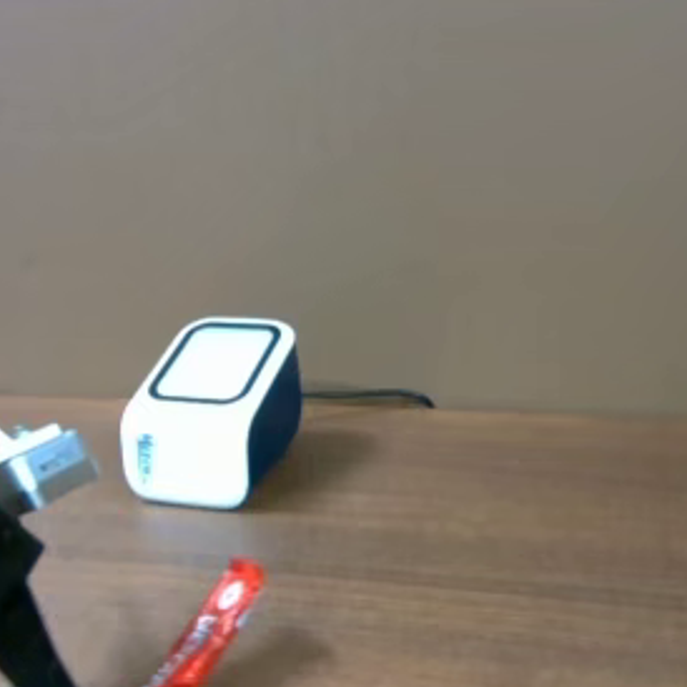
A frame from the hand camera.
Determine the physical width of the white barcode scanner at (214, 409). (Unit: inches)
Best guess: 4.4 in.
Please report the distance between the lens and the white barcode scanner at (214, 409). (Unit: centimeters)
The depth is 50.0 cm.
